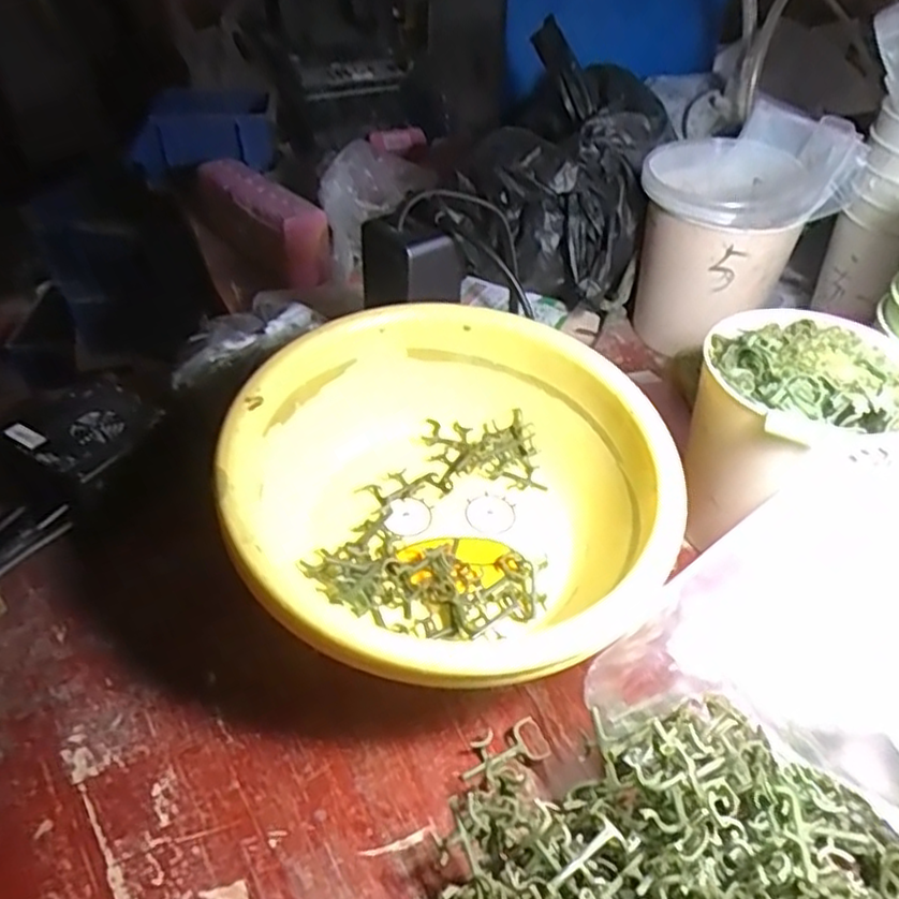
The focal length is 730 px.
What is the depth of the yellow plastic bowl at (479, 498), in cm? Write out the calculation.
Endpoints: (215, 495), (688, 498)
True size ≈ 25.0 cm
Size in pixels = sqrt((688 - 215)^2 + (498 - 495)^2) = 473 px
Depth = focal length * true size / size in pixels = 730 * 25.0 / 473 = 38.6 cm
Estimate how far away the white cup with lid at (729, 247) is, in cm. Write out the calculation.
Endpoints: (697, 139), (697, 349)
True size ≈ 16.6 cm
Size in pixels = 349 - 139 = 210 px
Depth = focal length * true size / size in pixels = 730 * 16.6 / 210 = 57.7 cm
